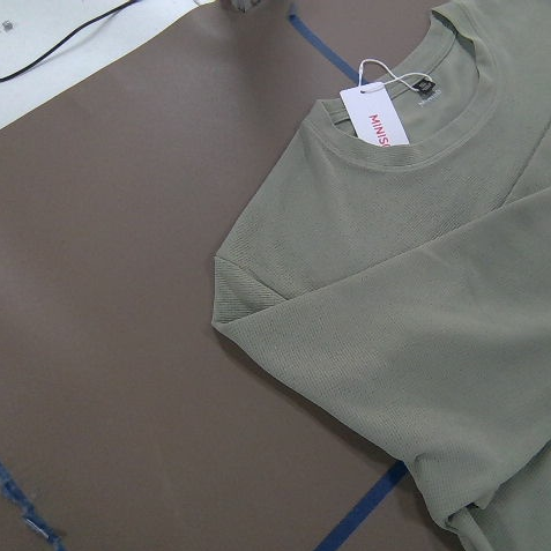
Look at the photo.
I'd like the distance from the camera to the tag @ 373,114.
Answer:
46.3 centimeters
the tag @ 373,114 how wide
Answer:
4.1 centimeters
